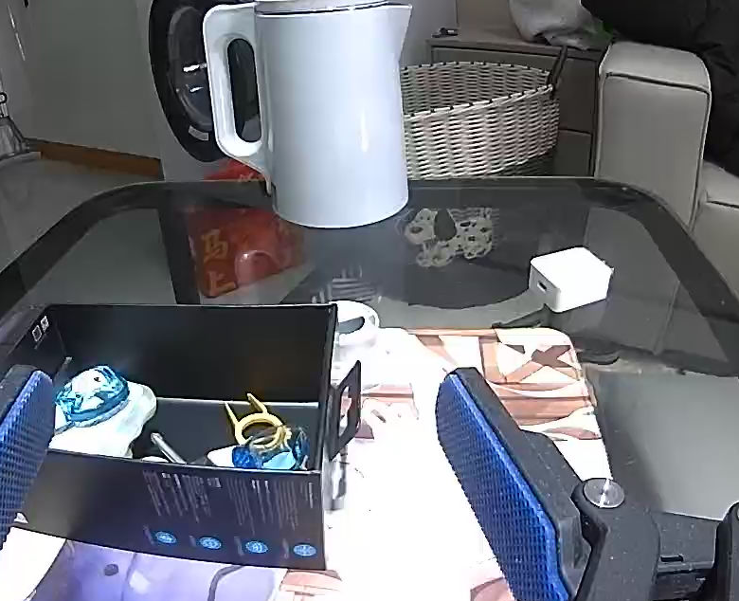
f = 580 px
<question>Tell me how far into the scene point (286, 414) sits, measured from the camera. A rough figure will do.</question>
<answer>About 33 cm from the camera.</answer>
<question>What's the z-distance of point (531, 594) from the camera? A rough figure will do.</question>
<answer>8 cm, roughly.</answer>
<question>Depth to point (379, 377), please. A rough figure will do.</question>
<answer>The camera is 36 cm from point (379, 377).</answer>
<question>What's the length of the vector from point (477, 487) to point (531, 594)? A rough figure will do.</question>
<answer>Somewhere around 3 cm.</answer>
<question>point (293, 232) or point (477, 487) nearer to camera</question>
<answer>The nearer one is point (477, 487).</answer>
